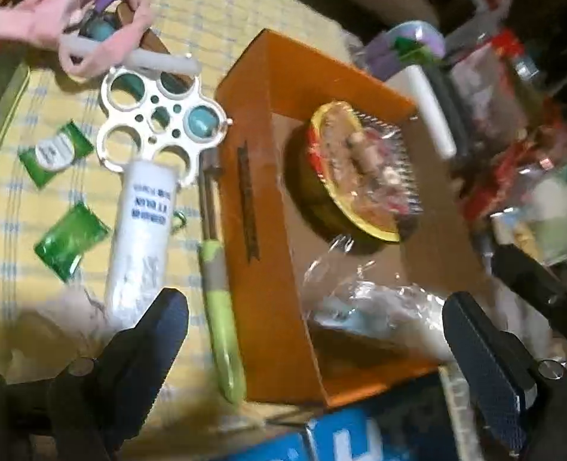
[request] Could you estimate how far pixel (187, 287) is from the camera? A rough figure will do.
[reply] 27 centimeters.
[request] Please report the distance between the lens and pixel (39, 275). A rough figure will do.
[reply] 20 centimeters.
[request] Checking: how far is pixel (266, 429) from pixel (39, 275)? A rough figure will do.
[reply] 19 centimeters.
[request] Less than 93 centimeters between the lens and pixel (446, 284)? Answer yes or no.
[reply] Yes.
